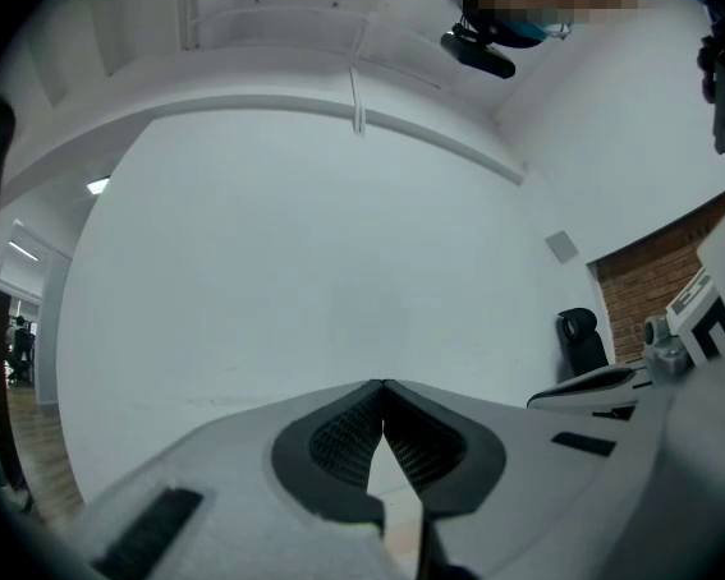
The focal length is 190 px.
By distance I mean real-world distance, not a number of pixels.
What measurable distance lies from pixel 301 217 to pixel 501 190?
1.20m

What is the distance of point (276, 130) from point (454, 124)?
110.9 centimetres

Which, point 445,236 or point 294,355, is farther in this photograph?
point 445,236

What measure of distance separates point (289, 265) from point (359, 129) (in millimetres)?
730

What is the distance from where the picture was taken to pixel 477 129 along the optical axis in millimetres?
1065

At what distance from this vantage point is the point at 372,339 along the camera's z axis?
1.553 feet

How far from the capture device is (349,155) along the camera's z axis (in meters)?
0.65

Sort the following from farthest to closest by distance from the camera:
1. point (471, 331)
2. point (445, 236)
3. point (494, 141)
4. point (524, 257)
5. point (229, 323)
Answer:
point (494, 141), point (524, 257), point (445, 236), point (471, 331), point (229, 323)

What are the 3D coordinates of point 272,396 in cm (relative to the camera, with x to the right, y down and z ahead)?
(-19.8, 23.3, 37.8)

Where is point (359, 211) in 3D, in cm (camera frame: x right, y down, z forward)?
(-1.0, -24.7, 58.0)

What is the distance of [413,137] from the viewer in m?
0.83

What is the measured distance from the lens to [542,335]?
0.67 metres

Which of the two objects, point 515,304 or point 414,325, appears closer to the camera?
point 414,325

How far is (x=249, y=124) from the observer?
0.58 metres

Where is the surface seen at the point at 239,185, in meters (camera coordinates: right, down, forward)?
(-0.379, -0.313, 0.499)

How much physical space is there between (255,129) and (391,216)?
65.4cm

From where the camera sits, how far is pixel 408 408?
79 mm

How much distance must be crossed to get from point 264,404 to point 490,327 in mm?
707

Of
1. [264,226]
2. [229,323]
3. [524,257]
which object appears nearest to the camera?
[229,323]

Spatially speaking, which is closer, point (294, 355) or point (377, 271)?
point (294, 355)

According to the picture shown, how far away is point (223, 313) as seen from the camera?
399 millimetres

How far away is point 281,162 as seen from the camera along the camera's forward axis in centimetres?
56.2

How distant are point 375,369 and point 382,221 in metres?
0.44
